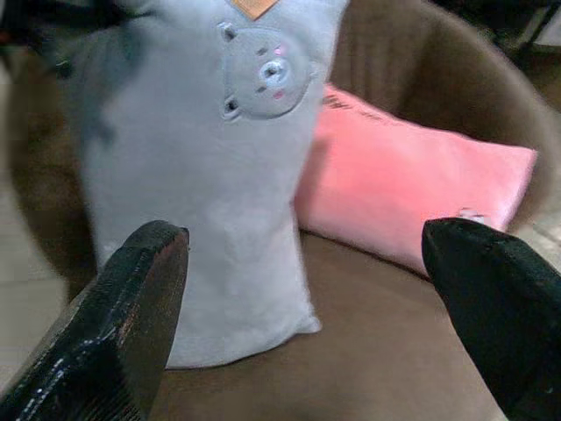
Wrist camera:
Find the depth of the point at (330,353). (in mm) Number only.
434

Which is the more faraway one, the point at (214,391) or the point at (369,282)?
point at (369,282)

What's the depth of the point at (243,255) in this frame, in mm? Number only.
370

